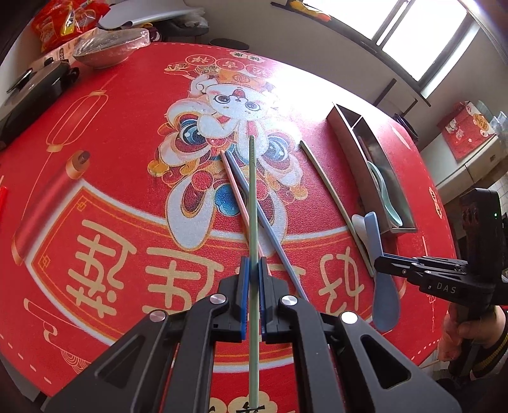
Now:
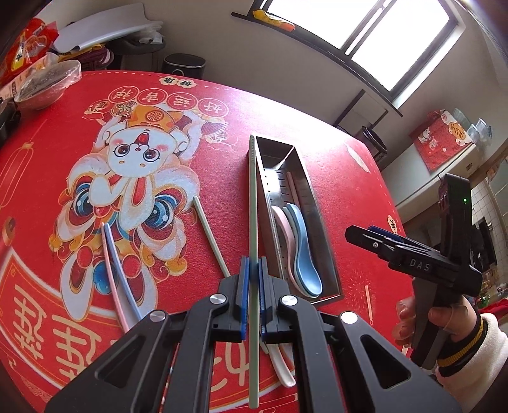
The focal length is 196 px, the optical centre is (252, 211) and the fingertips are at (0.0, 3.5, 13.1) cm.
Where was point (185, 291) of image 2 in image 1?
[310, 214]
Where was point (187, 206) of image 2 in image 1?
[296, 147]
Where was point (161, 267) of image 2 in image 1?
[287, 192]
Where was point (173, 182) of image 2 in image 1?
[280, 128]
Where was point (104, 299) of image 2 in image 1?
[230, 221]
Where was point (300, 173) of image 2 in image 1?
[369, 138]
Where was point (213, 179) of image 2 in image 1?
[309, 131]
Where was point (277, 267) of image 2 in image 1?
[377, 198]
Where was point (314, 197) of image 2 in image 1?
[387, 158]
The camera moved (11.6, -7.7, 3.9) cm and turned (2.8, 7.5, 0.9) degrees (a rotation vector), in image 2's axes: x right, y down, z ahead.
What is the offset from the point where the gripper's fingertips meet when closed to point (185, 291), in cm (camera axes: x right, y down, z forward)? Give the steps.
Same point in image 1: (310, 214)
Lens distortion: too large to triangulate
Depth by eye ≈ 20.1 cm
Right of the camera ≈ -7.6 cm
Down from the camera ≈ 9.1 cm
Offset = (right, down, depth) - fingertips = (-7.6, 9.1, 20.1) - (0.0, 3.5, 13.1) = (-7.6, 5.6, 7.0) cm
Would the fingertips close on that exact spot? no
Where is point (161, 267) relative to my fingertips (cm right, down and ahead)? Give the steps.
Same point in image 1: (287, 192)
Lens distortion: too large to triangulate
Depth by eye ≈ 20.3 cm
Right of the camera ≈ -10.5 cm
Down from the camera ≈ 6.5 cm
Offset = (right, down, depth) - fingertips = (-10.5, 6.5, 20.3) - (0.0, 3.5, 13.1) = (-10.5, 3.0, 7.2) cm
Would the fingertips close on that exact spot? no
